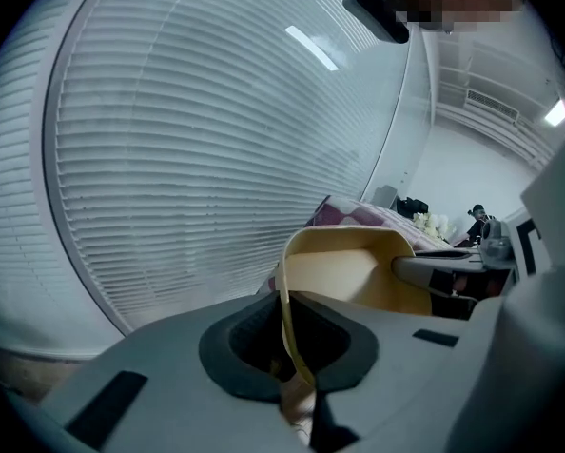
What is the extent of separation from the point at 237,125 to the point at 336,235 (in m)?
0.264

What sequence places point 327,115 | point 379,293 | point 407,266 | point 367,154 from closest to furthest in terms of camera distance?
1. point 407,266
2. point 379,293
3. point 327,115
4. point 367,154

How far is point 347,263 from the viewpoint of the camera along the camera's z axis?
0.491 feet

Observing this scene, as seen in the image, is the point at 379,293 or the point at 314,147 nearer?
the point at 379,293

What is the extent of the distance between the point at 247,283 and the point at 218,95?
2.011 ft

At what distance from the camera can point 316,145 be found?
0.375m

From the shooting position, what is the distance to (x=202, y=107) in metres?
0.177

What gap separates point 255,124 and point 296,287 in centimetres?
30.0

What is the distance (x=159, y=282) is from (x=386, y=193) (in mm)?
1545

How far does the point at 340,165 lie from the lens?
1.611 feet

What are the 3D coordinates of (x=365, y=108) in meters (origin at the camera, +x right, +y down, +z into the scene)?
(0.315, -0.441, 0.397)

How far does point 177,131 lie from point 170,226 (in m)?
0.193

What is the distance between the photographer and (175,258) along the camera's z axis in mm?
312

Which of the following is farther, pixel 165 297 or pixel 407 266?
pixel 165 297

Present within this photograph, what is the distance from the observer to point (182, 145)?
196 mm

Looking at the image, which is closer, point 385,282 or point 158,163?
point 385,282

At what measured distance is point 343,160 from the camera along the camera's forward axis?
48.8cm

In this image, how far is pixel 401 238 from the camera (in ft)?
0.451

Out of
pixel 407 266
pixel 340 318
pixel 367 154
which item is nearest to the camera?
pixel 340 318

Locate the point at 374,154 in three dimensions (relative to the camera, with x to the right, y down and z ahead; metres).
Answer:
(0.463, -0.359, 0.599)

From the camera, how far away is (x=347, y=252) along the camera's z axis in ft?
0.503

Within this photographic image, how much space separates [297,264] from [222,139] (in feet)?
0.841

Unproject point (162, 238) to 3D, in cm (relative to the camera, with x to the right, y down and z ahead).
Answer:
(-26.6, 2.9, 26.4)
